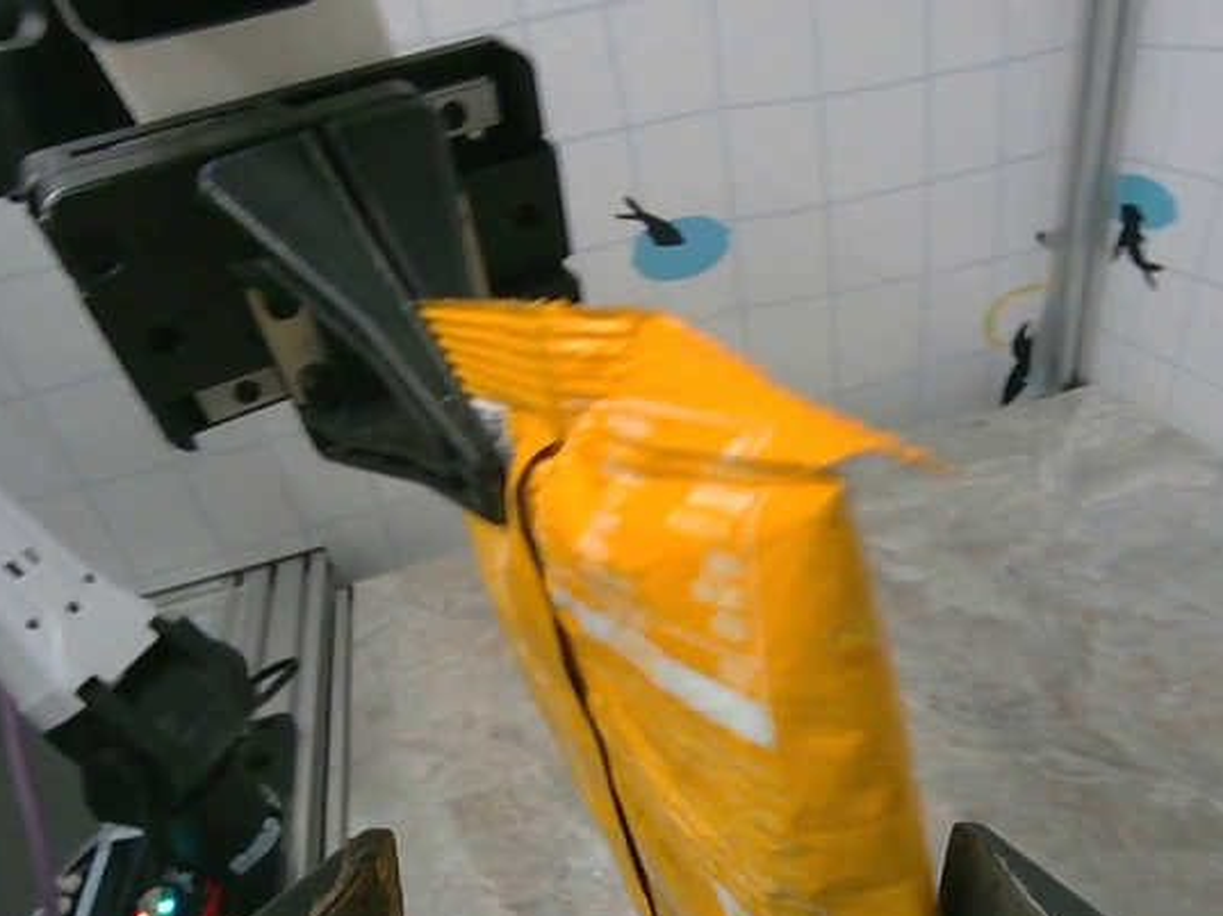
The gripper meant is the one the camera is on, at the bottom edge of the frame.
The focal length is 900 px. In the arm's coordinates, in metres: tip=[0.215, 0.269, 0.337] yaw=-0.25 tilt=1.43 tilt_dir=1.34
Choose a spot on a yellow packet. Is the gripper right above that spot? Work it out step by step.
Yellow packet: pixel (677, 575)
Going straight down, the gripper lands at: (672, 874)
Error right in the image ≈ 0.005 m
Error up in the image ≈ 0.003 m
Image right, in the arm's axes = (cos(yaw), sin(yaw)) = (cos(-0.25), sin(-0.25)) = (0.969, -0.247)
Image up, in the arm's axes = (-sin(yaw), cos(yaw)) = (0.247, 0.969)
Move = error right · image right + error up · image up = 0.005 · (0.969, -0.247) + 0.003 · (0.247, 0.969) = (0.006, 0.002) m
Goal = tip + move = (0.215, 0.269) + (0.006, 0.002) = (0.221, 0.271) m
Distance to move = √(0.006² + 0.002²) = 0.006 m
Lined up (within 0.02 m)? 0.006 < 0.02, so yes
